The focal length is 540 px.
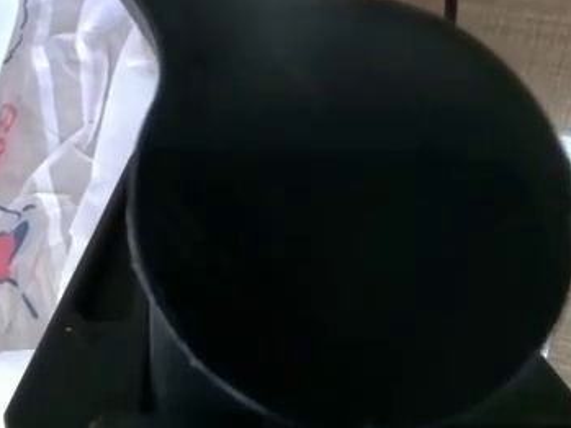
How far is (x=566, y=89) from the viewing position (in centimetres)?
22.6

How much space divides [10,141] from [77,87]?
5.5 centimetres

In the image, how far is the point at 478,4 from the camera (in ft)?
0.775

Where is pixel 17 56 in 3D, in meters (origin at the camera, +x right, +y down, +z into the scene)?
(-0.156, -0.092, 0.285)

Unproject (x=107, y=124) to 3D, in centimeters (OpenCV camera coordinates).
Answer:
(-9.3, -4.6, 26.4)

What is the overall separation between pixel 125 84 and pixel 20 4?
0.294 feet

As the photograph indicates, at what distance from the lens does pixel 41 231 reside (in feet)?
0.907

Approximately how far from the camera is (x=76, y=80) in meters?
0.278

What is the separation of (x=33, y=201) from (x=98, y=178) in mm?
48

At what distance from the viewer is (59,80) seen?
282 mm

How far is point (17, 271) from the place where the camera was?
0.921 feet

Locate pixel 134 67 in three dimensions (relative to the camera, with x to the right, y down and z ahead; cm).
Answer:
(-7.7, -7.6, 26.1)

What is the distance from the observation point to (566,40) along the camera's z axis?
0.229 metres

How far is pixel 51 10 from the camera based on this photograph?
28.5 centimetres

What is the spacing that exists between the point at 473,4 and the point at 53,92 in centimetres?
21.8

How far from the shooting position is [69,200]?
27.4 centimetres
